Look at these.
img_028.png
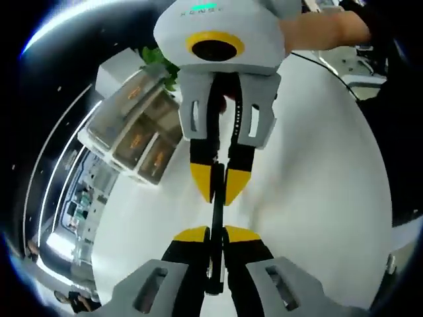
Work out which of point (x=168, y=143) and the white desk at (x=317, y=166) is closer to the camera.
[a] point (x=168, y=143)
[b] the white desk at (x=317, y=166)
[b] the white desk at (x=317, y=166)

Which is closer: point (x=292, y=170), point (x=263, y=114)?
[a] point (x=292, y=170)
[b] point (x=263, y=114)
[b] point (x=263, y=114)

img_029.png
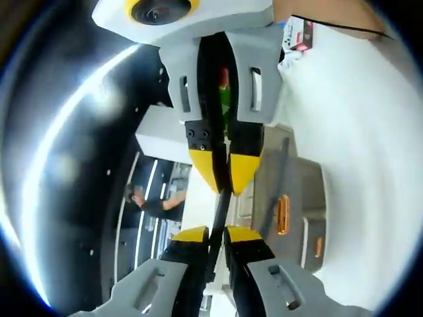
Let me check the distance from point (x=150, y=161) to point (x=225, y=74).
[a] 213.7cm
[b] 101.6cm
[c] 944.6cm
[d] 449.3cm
[d] 449.3cm

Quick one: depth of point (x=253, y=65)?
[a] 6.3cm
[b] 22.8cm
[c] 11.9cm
[a] 6.3cm

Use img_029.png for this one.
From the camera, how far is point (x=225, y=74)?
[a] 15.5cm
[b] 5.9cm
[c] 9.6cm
[c] 9.6cm

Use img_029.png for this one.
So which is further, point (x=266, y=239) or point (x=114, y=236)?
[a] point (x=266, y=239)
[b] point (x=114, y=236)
[b] point (x=114, y=236)

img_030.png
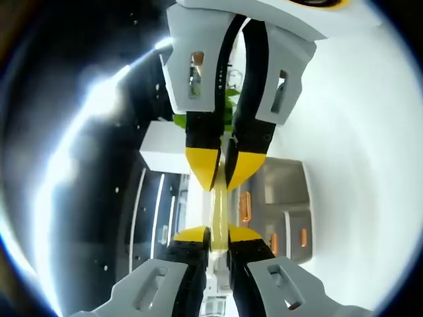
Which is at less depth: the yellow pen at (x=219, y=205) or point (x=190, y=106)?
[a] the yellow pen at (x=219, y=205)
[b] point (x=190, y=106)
[b] point (x=190, y=106)

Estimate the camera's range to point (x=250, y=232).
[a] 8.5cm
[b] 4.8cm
[a] 8.5cm

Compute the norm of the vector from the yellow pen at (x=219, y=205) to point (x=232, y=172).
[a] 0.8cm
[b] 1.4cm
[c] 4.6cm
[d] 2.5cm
[d] 2.5cm

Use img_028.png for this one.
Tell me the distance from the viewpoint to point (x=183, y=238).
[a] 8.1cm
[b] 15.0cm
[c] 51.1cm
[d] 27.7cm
[a] 8.1cm

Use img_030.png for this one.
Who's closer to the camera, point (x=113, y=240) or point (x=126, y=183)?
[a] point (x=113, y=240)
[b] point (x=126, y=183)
[a] point (x=113, y=240)

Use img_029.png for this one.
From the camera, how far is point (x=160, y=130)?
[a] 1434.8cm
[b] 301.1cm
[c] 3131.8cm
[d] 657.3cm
[b] 301.1cm

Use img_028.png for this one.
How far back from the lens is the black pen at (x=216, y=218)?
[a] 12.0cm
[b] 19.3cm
[a] 12.0cm

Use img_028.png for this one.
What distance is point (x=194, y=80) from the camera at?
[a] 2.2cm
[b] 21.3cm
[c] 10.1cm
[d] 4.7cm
[c] 10.1cm

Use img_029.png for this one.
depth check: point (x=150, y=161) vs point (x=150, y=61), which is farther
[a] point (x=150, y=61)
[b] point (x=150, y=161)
[b] point (x=150, y=161)

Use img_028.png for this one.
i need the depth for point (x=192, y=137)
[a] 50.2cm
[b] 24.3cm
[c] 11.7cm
[c] 11.7cm

